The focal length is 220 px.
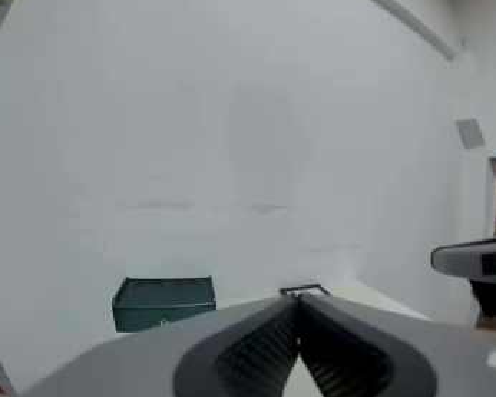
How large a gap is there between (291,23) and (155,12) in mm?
445

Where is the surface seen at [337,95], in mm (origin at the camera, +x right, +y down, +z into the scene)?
(310, -374, 681)

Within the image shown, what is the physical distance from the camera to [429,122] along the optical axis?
0.84 m

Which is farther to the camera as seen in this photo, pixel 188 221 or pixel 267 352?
pixel 188 221

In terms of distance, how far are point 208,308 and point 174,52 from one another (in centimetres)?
67.2

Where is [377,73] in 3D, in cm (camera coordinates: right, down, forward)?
(53.1, -53.8, 72.9)

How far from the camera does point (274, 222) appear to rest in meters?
0.65

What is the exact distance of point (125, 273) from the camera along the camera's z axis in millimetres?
549

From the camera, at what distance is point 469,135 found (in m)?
0.89

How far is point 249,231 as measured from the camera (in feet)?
2.07

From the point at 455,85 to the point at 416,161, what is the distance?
2.727 feet

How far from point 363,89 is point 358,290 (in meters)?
0.77

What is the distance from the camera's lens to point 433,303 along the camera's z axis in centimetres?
95.3

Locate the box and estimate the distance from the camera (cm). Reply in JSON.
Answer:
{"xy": [162, 304], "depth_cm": 45.9}

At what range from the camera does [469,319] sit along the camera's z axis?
88.1 cm

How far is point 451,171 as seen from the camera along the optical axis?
919 millimetres

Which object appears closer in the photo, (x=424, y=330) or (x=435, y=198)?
(x=424, y=330)

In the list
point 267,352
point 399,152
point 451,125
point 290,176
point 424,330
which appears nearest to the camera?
point 424,330
